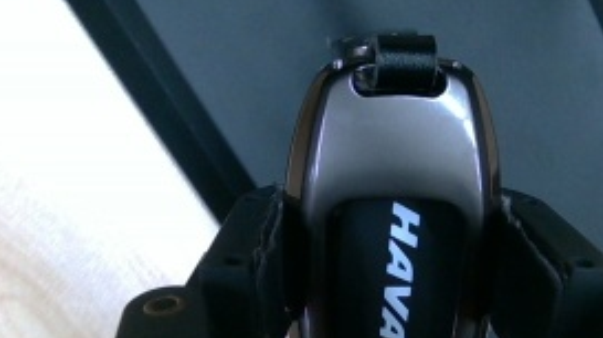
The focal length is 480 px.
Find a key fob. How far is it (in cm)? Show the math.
Pixel: (394, 171)
Endpoints: (292, 251), (484, 251)
Size in pixels = 484 - 292 = 192 px
True size: about 3.4 cm
Depth = focal length * true size / size in pixels = 480 * 3.4 / 192 = 8.5 cm
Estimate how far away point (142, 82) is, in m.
0.163
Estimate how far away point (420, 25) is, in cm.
16.4
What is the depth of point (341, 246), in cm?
8.4
